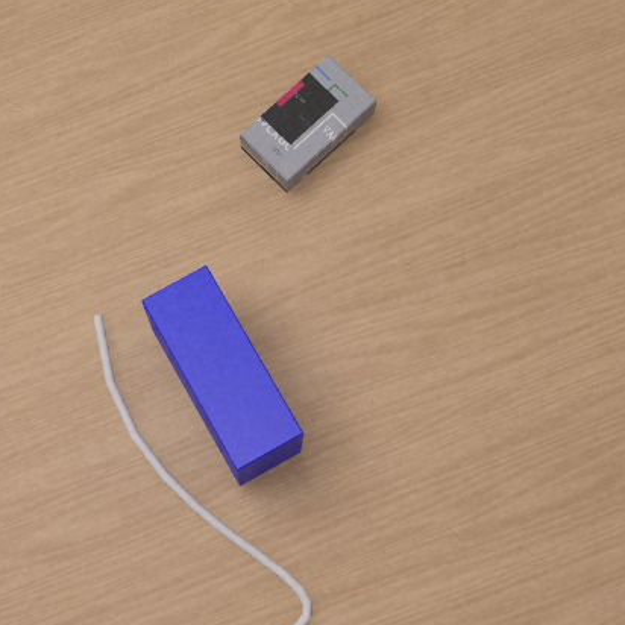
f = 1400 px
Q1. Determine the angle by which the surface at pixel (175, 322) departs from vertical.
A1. roughly 90 deg

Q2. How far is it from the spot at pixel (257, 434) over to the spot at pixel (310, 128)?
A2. roughly 19 cm

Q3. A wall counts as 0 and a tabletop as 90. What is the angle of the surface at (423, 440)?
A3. roughly 90 deg

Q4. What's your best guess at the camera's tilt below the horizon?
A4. roughly 77 deg

